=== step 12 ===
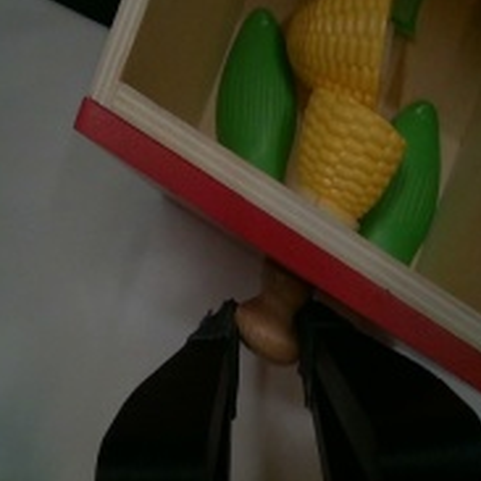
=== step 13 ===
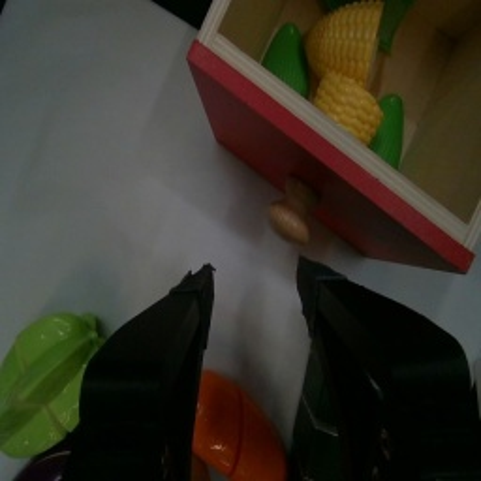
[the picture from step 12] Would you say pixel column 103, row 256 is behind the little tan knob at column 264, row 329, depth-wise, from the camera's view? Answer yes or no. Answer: Yes.
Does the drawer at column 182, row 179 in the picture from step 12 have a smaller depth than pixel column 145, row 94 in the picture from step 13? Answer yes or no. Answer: Yes.
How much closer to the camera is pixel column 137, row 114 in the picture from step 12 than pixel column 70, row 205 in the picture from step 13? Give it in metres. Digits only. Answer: 0.087
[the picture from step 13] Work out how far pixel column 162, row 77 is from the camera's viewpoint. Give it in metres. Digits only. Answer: 0.179
